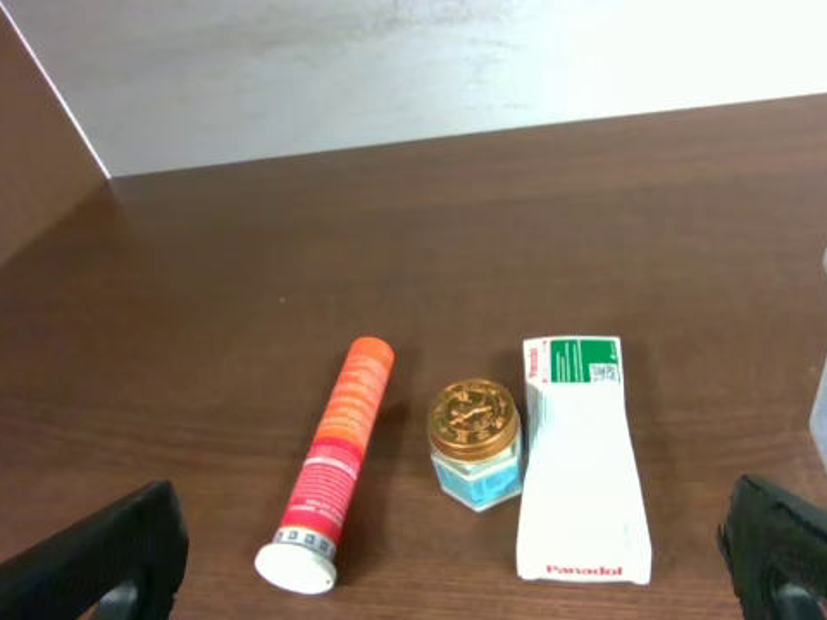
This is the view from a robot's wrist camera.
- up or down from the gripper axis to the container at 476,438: down
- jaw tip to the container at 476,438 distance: 0.143m
